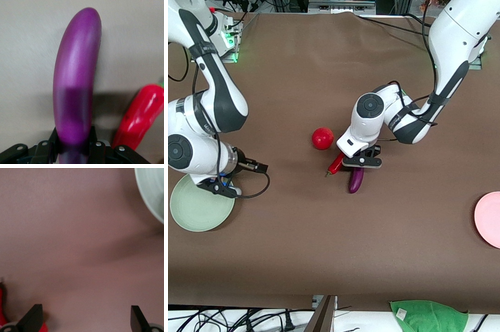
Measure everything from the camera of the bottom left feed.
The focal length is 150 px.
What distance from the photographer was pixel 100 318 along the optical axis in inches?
13.66

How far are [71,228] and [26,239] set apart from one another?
0.090 meters

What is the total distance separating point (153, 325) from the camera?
0.335 feet

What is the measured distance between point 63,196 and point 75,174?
38 millimetres

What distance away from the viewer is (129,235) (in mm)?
259

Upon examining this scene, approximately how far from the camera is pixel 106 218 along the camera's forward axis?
254mm

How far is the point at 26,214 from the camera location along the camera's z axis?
0.276 meters

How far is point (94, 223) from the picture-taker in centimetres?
26.1

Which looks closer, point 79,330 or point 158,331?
point 158,331

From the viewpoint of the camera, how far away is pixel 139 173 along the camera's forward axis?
0.646 feet

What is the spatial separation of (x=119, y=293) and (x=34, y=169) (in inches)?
10.65

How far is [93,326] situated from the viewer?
36.2cm

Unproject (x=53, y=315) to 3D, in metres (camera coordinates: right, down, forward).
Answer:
(-0.068, 0.156, 0.366)

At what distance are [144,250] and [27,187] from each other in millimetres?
225

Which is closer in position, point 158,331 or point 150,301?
point 158,331

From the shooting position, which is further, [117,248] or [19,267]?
[19,267]

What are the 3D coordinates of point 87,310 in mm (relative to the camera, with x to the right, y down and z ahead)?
(12, 138, 344)

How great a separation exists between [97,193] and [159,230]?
121 mm

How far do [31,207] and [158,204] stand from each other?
8.08 inches

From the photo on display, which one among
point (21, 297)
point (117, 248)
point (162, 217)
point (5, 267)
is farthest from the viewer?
point (21, 297)

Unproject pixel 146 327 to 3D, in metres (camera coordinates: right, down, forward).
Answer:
(0.048, 0.058, 0.107)

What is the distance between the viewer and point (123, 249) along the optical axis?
271 millimetres

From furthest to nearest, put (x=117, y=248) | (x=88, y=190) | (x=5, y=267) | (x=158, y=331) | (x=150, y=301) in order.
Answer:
(x=5, y=267) > (x=150, y=301) > (x=117, y=248) > (x=88, y=190) > (x=158, y=331)
